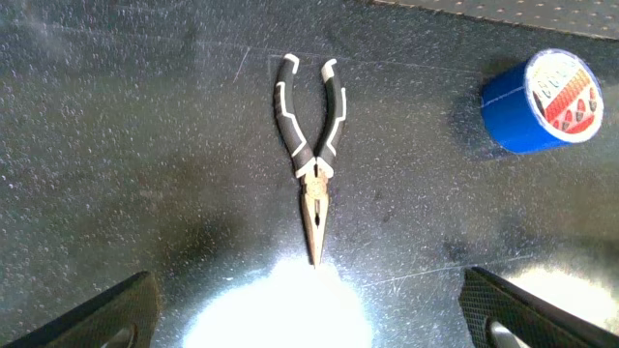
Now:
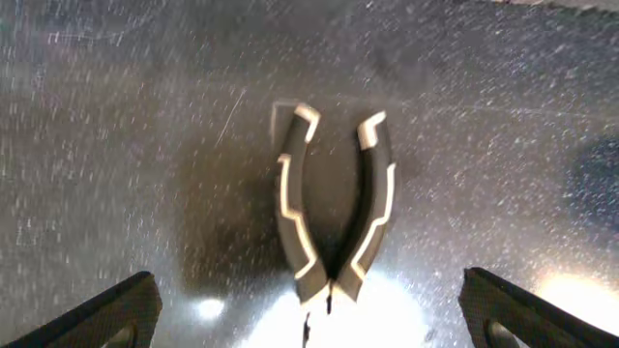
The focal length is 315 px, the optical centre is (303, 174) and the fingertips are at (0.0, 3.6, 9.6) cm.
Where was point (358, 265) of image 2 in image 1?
[331, 144]
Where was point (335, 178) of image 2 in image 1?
[310, 101]
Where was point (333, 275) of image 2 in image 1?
[316, 154]
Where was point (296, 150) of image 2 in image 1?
[287, 78]
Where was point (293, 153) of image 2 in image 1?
[285, 80]
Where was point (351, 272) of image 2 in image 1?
[327, 148]
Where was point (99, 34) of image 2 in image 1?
[152, 10]
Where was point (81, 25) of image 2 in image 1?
[140, 4]
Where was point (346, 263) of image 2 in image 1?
[323, 144]
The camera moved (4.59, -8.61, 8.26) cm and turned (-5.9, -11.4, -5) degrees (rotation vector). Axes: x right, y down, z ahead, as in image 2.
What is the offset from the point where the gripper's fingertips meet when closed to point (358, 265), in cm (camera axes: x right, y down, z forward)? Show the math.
Match in image 1: (331, 144)
Lens distortion: small
Corrected for the turn = (331, 144) rotated by (5.9, 11.4, 5) degrees = (401, 114)
Disparity in y = 114 - 265 = -151 px
Pixels from centre = 114 - 174 = -60 px
Depth = (focal length * move down - pixels from centre * move ahead) / disparity = (315 * (-8.61) - (-60) * 8.26) / (-151) = (-2712.15 - (-495.6)) / (-151) = -2216.55 / (-151) = 14.7 cm
Right of the camera = (x - centre x) * depth / focal length = (358 - 303) * 14.7 / 315 = 2.6 cm
Down from the camera = (y - centre y) * depth / focal length = (265 - 174) * 14.7 / 315 = 4.2 cm
From the fingertips = (right, down, depth) - fingertips = (2.6, 4.2, 14.7) - (0.0, 3.6, 9.6) = (2.6, 0.6, 5.1) cm
Is that point where the fingertips would close? no
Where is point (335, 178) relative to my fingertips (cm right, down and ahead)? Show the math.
Match in image 1: (310, 101)
Lens distortion: small
Corrected for the turn = (310, 101) rotated by (5.9, 11.4, 5) degrees = (383, 67)
Disparity in y = 67 - 178 = -111 px
Pixels from centre = 67 - 174 = -107 px
Depth = (focal length * move down - pixels from centre * move ahead) / disparity = (315 * (-8.61) - (-107) * 8.26) / (-111) = (-2712.15 - (-883.82)) / (-111) = -1828.33 / (-111) = 16.5 cm
Right of the camera = (x - centre x) * depth / focal length = (335 - 303) * 16.5 / 315 = 1.7 cm
Down from the camera = (y - centre y) * depth / focal length = (178 - 174) * 16.5 / 315 = 0.2 cm
From the fingertips = (right, down, depth) - fingertips = (1.7, 0.2, 16.5) - (0.0, 3.6, 9.6) = (1.7, -3.4, 6.9) cm
Is that point where the fingertips would close? no
